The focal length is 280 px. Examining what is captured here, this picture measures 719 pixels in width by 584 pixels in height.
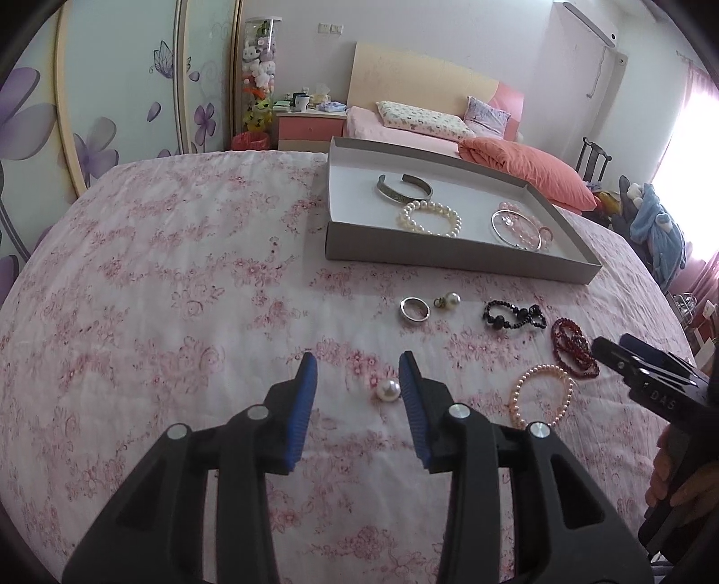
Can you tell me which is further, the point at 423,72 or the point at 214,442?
the point at 423,72

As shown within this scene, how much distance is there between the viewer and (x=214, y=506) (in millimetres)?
89

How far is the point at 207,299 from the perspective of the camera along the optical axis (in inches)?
6.61

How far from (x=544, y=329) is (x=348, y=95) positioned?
2090 millimetres

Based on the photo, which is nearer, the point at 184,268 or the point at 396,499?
the point at 396,499

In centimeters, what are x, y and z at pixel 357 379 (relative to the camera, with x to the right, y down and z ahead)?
(0.0, 4.9, 15.2)

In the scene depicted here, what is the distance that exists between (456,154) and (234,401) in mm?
1647

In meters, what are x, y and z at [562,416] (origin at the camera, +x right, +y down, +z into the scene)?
(0.151, 0.091, 0.147)

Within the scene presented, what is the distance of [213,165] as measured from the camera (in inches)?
11.82

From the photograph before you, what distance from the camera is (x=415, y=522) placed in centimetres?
10.1

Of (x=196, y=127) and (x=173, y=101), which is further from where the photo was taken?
(x=196, y=127)

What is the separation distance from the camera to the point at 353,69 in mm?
1498

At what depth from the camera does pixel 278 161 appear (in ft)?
1.06

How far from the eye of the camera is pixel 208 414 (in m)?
0.12

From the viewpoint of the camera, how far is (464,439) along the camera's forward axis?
65mm

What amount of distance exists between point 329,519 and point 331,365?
0.288ft

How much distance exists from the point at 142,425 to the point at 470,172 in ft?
1.52

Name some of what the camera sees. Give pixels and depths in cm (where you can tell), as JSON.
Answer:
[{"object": "bedside cabinet", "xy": [310, 128], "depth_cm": 159.5}, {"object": "metal cuff", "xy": [405, 188]}, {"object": "pink pearl bracelet", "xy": [542, 395]}, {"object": "silver bangle", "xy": [517, 229]}, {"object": "white pearl bracelet", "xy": [430, 218]}, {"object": "orange pillow", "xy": [530, 169], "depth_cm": 99.5}]
